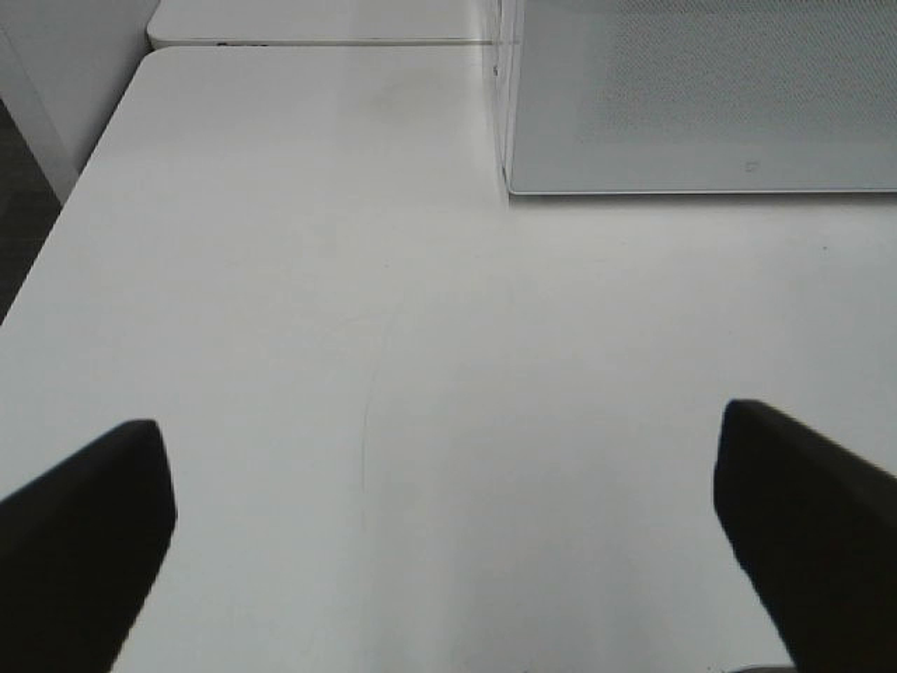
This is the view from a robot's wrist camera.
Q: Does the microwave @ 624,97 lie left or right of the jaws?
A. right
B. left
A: A
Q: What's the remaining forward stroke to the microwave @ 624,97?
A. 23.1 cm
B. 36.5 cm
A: B
